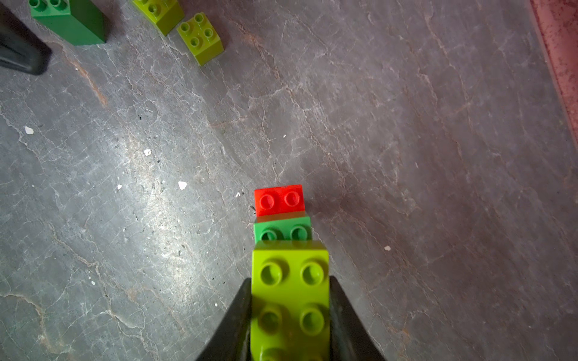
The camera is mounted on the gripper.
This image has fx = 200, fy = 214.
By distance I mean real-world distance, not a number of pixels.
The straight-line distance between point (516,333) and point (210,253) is 0.383 metres.
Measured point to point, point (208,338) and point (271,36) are 0.318 metres apart.
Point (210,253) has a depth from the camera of 0.220 metres.
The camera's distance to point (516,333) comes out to 0.251 metres.
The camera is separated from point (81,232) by 0.209 metres.
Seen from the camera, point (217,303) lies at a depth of 0.220 metres.
